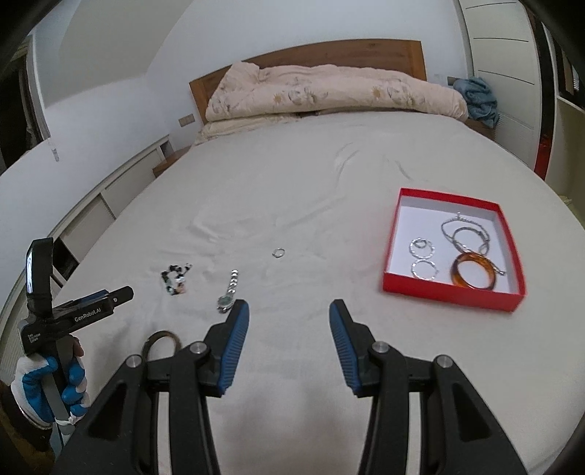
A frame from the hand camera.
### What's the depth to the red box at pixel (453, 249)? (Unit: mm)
around 276mm

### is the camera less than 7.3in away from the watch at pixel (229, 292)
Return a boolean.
false

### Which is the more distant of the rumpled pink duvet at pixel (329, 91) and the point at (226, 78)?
the point at (226, 78)

